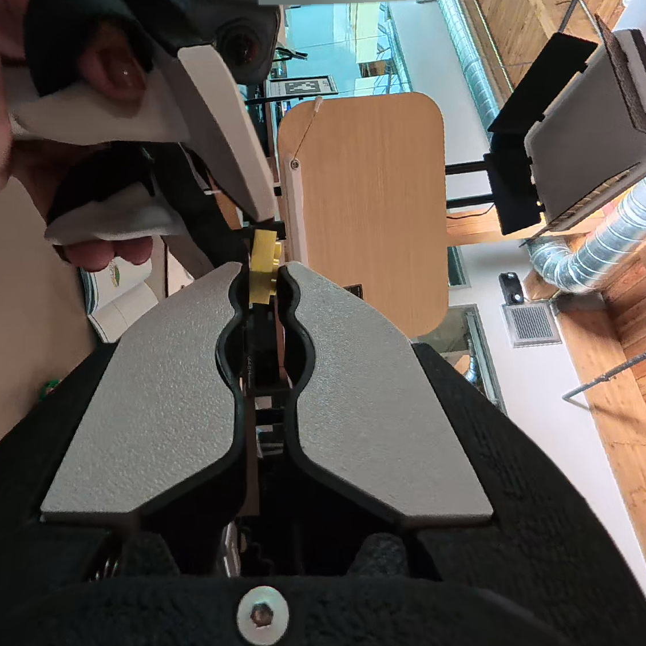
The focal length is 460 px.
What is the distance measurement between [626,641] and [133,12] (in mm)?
171

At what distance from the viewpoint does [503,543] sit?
66 mm

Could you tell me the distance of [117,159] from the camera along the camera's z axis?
16.1 centimetres

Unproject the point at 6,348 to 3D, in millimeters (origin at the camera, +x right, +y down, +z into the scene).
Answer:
(-173, 14, 231)

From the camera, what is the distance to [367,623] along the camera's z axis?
0.052 metres

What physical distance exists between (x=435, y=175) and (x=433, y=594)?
0.661 metres

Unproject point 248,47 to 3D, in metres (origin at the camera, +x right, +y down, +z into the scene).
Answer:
(-0.039, -0.139, 0.220)

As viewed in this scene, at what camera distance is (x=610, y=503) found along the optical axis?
3.827 metres

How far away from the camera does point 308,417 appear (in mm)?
80

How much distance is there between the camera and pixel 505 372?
4220mm

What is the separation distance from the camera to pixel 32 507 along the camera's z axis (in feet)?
0.202

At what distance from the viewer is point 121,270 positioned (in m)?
0.374

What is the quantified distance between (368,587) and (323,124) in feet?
1.966

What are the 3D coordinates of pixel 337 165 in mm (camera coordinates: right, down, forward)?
(14, -210, 603)

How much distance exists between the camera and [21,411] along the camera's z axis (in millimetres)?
242
